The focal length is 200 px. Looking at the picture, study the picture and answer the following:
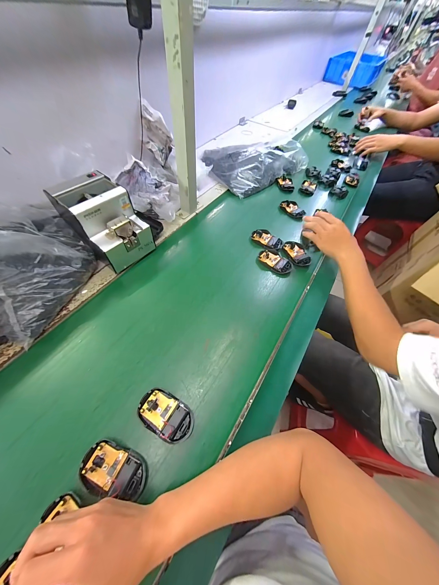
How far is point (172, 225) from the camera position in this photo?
0.602m

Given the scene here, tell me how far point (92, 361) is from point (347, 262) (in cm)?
58.9

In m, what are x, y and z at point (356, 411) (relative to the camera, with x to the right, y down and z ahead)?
(0.368, 0.320, 0.537)

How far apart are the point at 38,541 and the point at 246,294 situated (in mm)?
467

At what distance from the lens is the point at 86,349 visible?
0.391m

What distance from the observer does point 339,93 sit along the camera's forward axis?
5.462ft

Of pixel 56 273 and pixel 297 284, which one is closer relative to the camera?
pixel 56 273

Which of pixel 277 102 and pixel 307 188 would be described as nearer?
pixel 307 188

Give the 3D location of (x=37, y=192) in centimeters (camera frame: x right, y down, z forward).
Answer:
(-47.0, -25.8, 51.3)

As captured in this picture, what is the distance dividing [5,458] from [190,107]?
719 millimetres

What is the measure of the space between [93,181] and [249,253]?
0.417 metres

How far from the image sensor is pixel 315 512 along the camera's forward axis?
0.713ft

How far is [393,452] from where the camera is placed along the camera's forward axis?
0.499m

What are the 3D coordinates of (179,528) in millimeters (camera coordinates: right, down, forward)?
(-46, 273, 230)

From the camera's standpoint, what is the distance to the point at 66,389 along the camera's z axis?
0.354 meters

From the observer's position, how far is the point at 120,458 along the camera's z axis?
305 millimetres

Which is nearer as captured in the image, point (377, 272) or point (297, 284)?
point (297, 284)

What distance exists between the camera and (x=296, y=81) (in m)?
1.496

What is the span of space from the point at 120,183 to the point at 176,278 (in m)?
0.348

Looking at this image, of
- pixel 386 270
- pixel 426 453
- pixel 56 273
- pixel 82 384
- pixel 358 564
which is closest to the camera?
pixel 358 564

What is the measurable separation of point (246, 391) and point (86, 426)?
279mm

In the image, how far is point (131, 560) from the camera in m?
0.203

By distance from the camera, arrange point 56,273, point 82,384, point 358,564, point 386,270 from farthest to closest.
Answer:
1. point 386,270
2. point 56,273
3. point 82,384
4. point 358,564
